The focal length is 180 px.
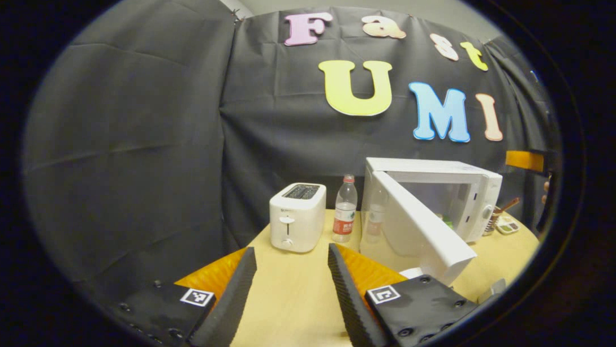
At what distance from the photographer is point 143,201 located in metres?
0.41

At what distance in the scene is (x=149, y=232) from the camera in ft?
1.36

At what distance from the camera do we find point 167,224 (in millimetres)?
497

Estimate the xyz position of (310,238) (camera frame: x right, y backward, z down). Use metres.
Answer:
(0.011, -0.474, 0.203)

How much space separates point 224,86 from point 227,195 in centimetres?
66.2

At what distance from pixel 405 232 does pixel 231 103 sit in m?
0.91

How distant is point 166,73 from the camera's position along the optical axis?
0.43m

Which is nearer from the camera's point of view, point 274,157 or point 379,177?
point 379,177

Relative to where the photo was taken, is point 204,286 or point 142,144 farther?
point 142,144

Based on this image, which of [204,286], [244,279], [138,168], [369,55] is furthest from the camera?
[369,55]

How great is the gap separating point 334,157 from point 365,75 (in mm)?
479

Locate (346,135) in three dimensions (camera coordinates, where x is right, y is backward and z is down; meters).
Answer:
(0.171, -0.766, -0.190)

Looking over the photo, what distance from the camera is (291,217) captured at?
1.485 feet

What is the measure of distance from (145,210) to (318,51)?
1.10 metres

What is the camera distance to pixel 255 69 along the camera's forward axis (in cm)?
75.9

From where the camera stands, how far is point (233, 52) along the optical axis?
2.484 ft

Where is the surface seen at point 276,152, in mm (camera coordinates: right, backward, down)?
(-138, -790, -106)

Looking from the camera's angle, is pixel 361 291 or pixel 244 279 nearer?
pixel 361 291

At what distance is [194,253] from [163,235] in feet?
0.65

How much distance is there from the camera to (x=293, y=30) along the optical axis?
2.424 feet

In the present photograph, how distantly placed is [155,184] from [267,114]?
583mm

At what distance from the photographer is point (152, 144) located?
0.44 m

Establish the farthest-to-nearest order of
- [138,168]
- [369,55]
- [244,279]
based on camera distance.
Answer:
[369,55] → [138,168] → [244,279]
